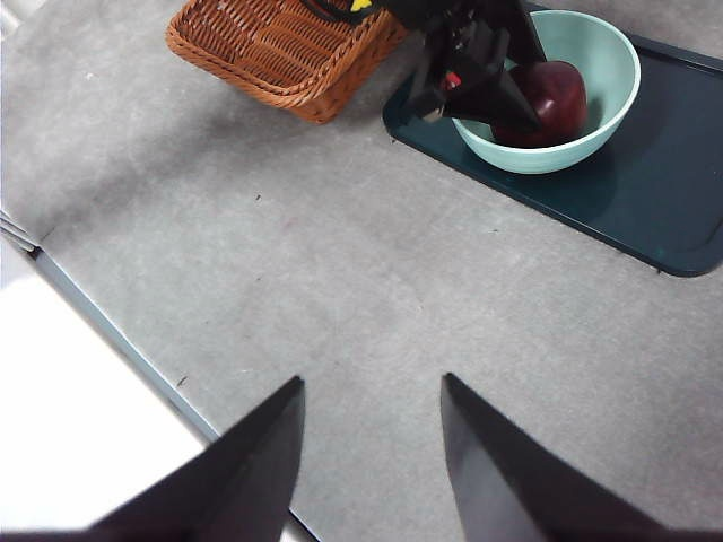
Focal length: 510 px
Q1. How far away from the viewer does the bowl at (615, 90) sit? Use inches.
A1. approx. 13.2 in

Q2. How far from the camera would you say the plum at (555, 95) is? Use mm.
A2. approx. 317 mm

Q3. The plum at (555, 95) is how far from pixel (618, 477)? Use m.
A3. approx. 0.224 m

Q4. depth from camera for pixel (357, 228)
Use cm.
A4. approx. 38.5 cm

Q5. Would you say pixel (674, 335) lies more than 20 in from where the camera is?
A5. no

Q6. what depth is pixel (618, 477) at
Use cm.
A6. approx. 27.4 cm

